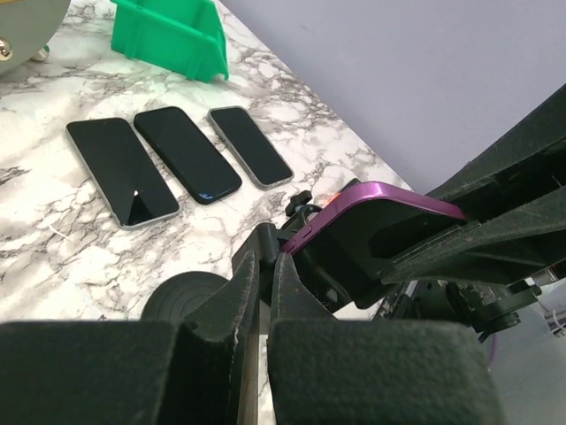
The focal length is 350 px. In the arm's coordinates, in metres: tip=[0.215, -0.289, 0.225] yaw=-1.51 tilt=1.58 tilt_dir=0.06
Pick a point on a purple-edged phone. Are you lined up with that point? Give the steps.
Purple-edged phone: pixel (376, 219)
Where the gripper would land if lowered straight down: (160, 382)
Offset right in the image ≈ 0.025 m
Offset up in the image ≈ 0.003 m
Image right, in the arm's axes = (cos(yaw), sin(yaw)) = (cos(-1.51), sin(-1.51)) = (0.061, -0.998)
Image up, in the arm's axes = (-sin(yaw), cos(yaw)) = (0.998, 0.061)
Move = offset right × image right + offset up × image up = 0.025 × (0.061, -0.998) + 0.003 × (0.998, 0.061) = (0.005, -0.025) m
Target = tip + move = (0.215, -0.289) + (0.005, -0.025) = (0.220, -0.314) m
Distance to move = √(0.005² + (-0.025)²) = 0.025 m
Lined up (within 0.02 m)? 0.025 ≥ 0.02, so no
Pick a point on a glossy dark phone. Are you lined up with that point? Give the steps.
Glossy dark phone: pixel (268, 170)
Where the gripper would land if lowered straight down: (160, 382)
Offset right in the image ≈ 0.085 m
Offset up in the image ≈ 0.295 m
Image right, in the arm's axes = (cos(yaw), sin(yaw)) = (cos(-1.51), sin(-1.51)) = (0.061, -0.998)
Image up, in the arm's axes = (-sin(yaw), cos(yaw)) = (0.998, 0.061)
Move = offset right × image right + offset up × image up = 0.085 × (0.061, -0.998) + 0.295 × (0.998, 0.061) = (0.300, -0.067) m
Target = tip + move = (0.215, -0.289) + (0.300, -0.067) = (0.515, -0.356) m
Distance to move = √(0.300² + (-0.067)²) = 0.307 m
Lined up (within 0.02 m)? 0.307 ≥ 0.02, so no
